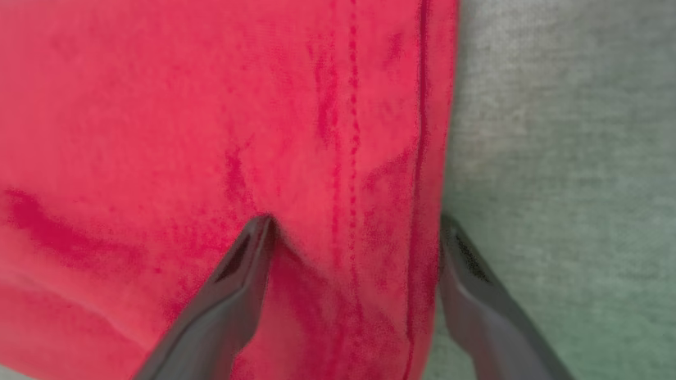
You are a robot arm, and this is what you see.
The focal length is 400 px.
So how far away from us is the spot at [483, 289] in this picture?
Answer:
It's 0.078 metres away.
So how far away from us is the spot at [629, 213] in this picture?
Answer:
It's 0.077 metres away.
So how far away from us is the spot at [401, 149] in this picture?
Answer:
It's 0.087 metres away.
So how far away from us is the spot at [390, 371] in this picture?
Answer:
It's 0.099 metres away.
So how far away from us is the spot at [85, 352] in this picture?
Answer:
It's 0.147 metres away.
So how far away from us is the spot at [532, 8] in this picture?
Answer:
It's 0.078 metres away.
